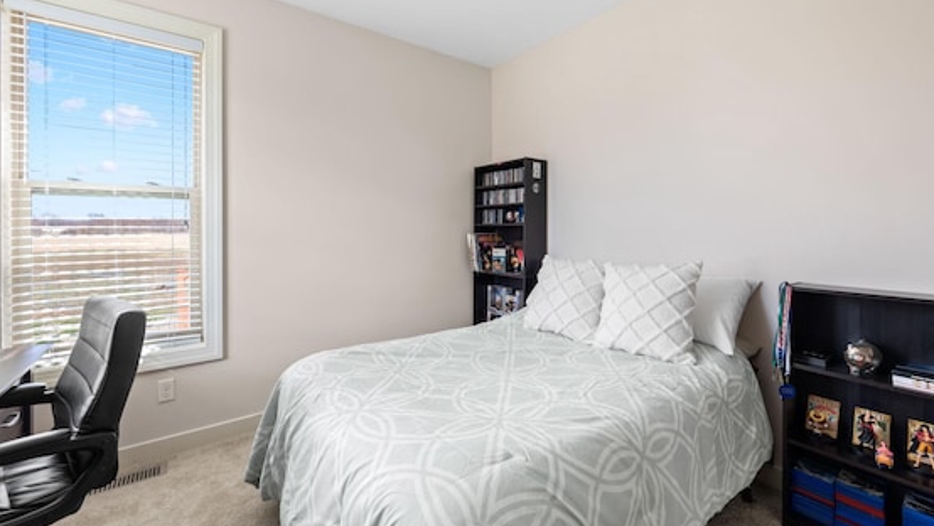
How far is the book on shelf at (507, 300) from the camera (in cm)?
340.0
